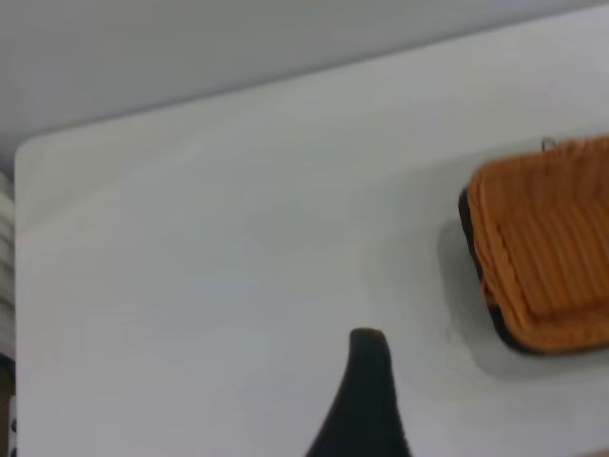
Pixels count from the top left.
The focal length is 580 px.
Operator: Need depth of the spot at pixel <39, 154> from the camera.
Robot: 81.7 cm
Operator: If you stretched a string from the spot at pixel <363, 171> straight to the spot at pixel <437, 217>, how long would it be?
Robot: 11.7 cm
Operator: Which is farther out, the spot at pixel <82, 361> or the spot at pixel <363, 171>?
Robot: the spot at pixel <363, 171>
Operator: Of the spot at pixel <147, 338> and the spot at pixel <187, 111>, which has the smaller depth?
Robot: the spot at pixel <147, 338>
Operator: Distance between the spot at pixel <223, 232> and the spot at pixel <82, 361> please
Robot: 21.9 cm
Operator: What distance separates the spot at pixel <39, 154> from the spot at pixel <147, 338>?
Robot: 33.5 cm
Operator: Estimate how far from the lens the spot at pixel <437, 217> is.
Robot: 73.3 cm
